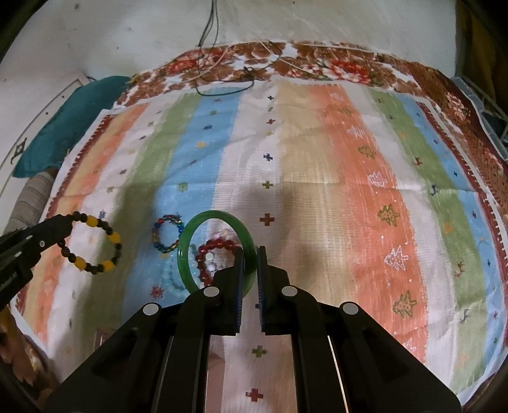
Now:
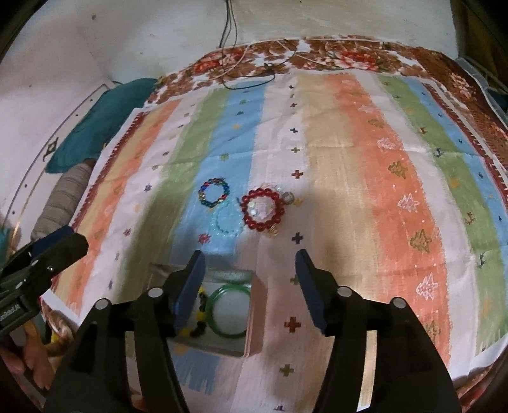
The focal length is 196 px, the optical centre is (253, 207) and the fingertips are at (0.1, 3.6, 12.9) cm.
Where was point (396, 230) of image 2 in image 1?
[379, 295]
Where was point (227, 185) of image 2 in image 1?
[183, 226]
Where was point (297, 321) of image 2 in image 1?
[259, 392]
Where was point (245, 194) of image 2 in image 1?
[203, 243]
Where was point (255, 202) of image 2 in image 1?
[214, 254]
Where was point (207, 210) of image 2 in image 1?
[160, 256]
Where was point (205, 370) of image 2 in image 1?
out of view
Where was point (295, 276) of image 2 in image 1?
[258, 348]
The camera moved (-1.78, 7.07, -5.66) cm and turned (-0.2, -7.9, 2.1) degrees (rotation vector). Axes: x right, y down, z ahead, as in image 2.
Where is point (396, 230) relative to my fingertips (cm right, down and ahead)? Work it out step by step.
Match in image 1: (379, 295)
Lens distortion: too large to triangulate
Estimated depth ~ 22.4 cm
Right of the camera ~ 20.5 cm
Down from the camera ~ 3.2 cm
Offset = (right, down, depth) - fingertips = (20.5, 3.2, 22.4) - (0.1, 3.6, 12.9) = (20.4, -0.4, 9.5) cm
Is that point where the fingertips would close? no
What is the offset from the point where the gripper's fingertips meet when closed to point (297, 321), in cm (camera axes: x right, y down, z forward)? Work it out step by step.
Match in image 1: (259, 392)
Lens distortion: too large to triangulate
Estimated depth ~ 19.8 cm
Right of the camera ~ 5.2 cm
Down from the camera ~ 13.3 cm
Offset = (right, down, depth) - fingertips = (5.2, 13.3, 19.8) - (0.1, 3.6, 12.9) = (5.1, 9.7, 6.9) cm
Is that point where the fingertips would close? no
